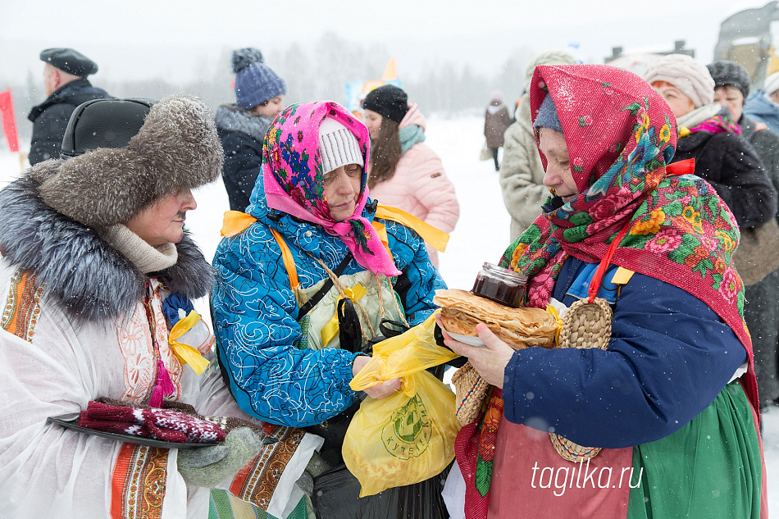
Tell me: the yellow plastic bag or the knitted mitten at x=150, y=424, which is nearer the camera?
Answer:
The knitted mitten
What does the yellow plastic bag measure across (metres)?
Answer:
0.21 m
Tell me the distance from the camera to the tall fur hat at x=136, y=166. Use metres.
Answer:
1.37 m
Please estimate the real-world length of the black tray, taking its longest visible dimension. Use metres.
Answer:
0.41 m
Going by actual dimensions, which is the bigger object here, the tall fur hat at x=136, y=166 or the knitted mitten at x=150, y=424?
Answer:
The tall fur hat
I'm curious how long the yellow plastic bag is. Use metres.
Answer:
0.38 m
